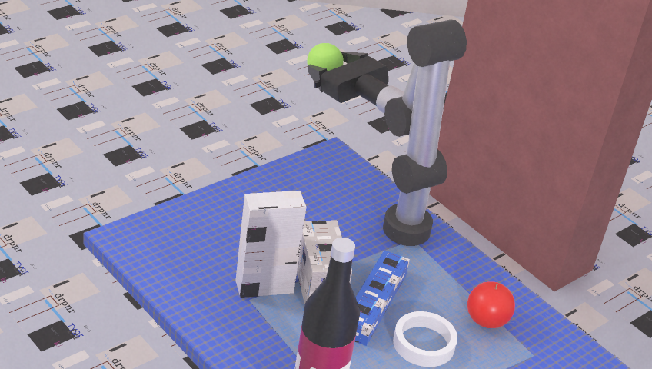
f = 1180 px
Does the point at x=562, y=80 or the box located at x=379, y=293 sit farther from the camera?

The point at x=562, y=80 sits farther back.

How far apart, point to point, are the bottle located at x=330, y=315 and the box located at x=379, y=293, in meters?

Roughly 0.31 metres.

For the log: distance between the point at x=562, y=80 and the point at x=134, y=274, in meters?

About 1.52 metres, straight-line.

